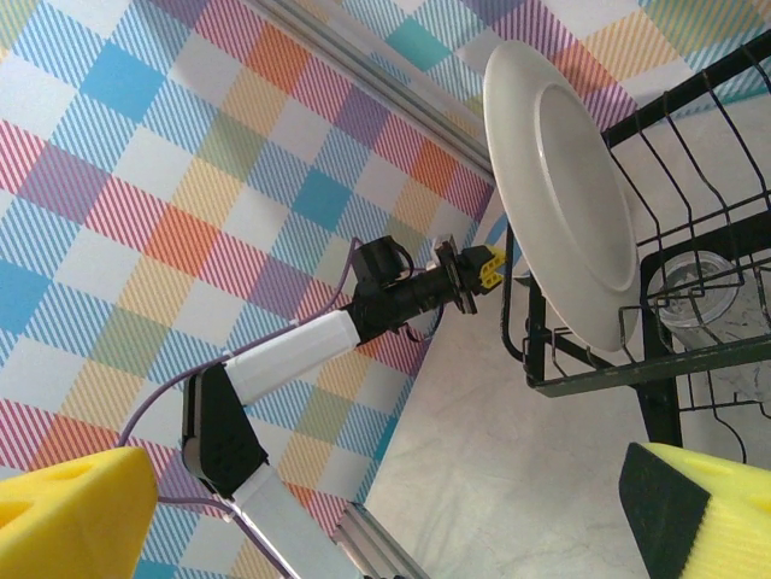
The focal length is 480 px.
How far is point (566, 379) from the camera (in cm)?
29.9
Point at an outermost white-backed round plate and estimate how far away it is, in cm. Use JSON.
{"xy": [566, 208], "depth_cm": 25.0}
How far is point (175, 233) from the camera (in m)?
0.74
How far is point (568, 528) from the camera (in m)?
0.52
